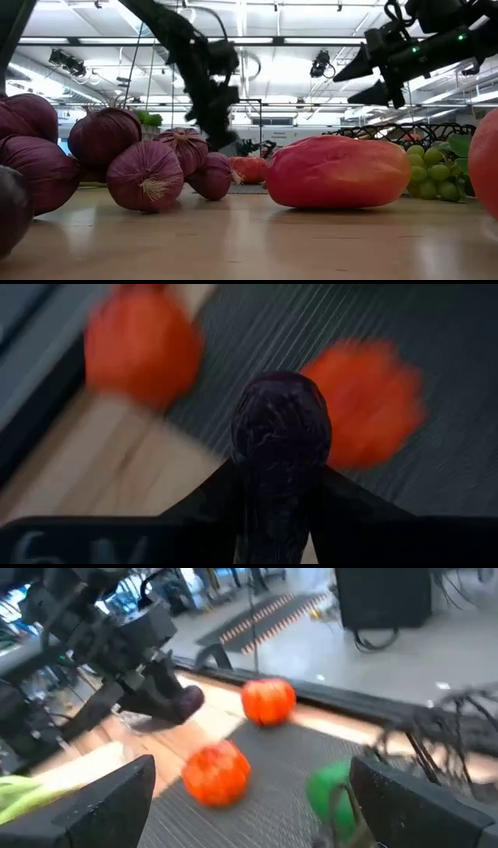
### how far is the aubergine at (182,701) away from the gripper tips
25.9 cm

